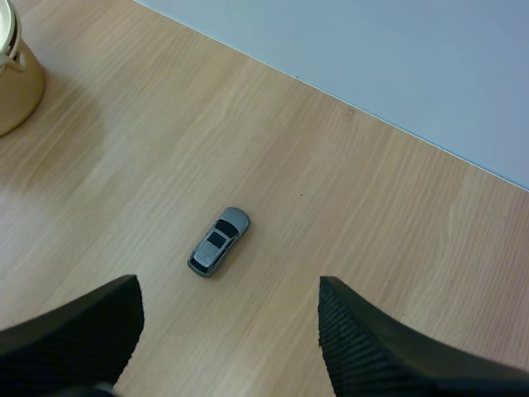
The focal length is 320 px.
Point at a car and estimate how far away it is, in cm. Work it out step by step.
Pixel: (207, 258)
Opposite edges: (195, 272), (242, 210)
Apparent size = √((242 - 195)² + (272 - 210)²) = 78 px
True size ≈ 6.8 cm
Distance = focal length × true size / apparent size = 320 × 6.8 / 78 = 27.9 cm
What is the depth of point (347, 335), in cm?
8.7
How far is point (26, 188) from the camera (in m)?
0.315
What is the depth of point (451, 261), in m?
0.289
